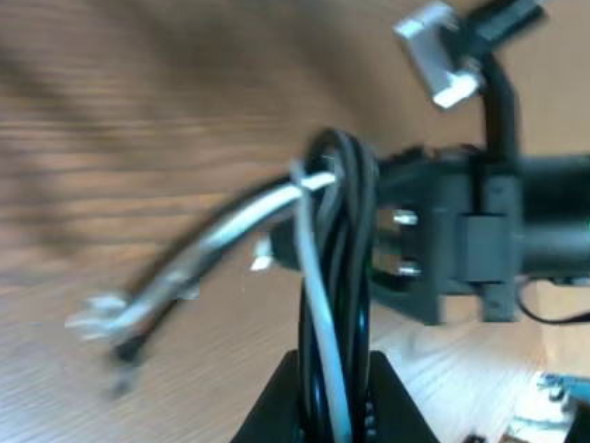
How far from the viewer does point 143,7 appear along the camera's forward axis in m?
0.330

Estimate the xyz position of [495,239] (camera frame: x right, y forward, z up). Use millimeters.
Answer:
(75, 165, -7)

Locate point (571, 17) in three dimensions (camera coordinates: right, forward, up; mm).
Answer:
(486, 751, 359)

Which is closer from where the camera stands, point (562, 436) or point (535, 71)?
point (535, 71)

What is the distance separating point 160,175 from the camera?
333mm

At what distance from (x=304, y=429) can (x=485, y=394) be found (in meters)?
0.723

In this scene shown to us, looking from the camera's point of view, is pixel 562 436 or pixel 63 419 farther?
pixel 562 436

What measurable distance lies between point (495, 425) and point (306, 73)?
0.629 metres

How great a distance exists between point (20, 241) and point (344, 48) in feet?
1.186

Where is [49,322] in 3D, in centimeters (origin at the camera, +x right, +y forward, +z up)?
(-14.2, 27.9, -5.9)

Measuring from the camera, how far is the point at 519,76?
83.2cm

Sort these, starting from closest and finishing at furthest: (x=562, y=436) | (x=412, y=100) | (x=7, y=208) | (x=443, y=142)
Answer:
(x=7, y=208) < (x=412, y=100) < (x=443, y=142) < (x=562, y=436)

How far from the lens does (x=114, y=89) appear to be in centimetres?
31.3

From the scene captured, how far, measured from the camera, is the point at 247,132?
389 mm

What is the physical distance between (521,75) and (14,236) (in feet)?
2.823

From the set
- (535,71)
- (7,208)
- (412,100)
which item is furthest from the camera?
(535,71)

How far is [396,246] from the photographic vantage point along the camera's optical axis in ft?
0.606

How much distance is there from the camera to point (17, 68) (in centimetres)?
27.4

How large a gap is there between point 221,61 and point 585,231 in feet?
0.976

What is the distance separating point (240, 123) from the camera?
1.263ft

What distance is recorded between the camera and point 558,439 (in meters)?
2.282

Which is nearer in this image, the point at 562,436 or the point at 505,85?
the point at 505,85

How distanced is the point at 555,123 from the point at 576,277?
0.738m
